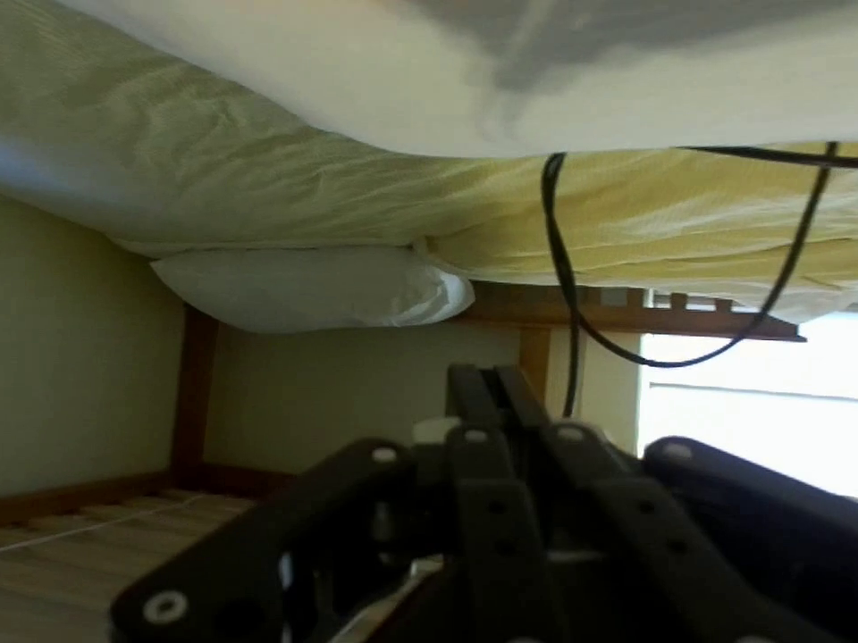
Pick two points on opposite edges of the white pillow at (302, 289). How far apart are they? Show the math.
Real size ~ 64.1 cm
Endpoints: (177, 293), (470, 286)
Apparent size = sqrt((470 - 177)**2 + (293 - 286)**2) = 293 px
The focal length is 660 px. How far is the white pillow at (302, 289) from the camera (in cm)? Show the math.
Depth = focal length * real size / apparent size = 660 * 64.1 / 293 = 144.4 cm
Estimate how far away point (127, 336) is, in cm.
152.5
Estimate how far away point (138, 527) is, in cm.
128.4
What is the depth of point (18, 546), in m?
1.103
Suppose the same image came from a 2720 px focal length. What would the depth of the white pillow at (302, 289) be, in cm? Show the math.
Depth = focal length * real size / apparent size = 2720 * 64.1 / 293 = 595.1 cm
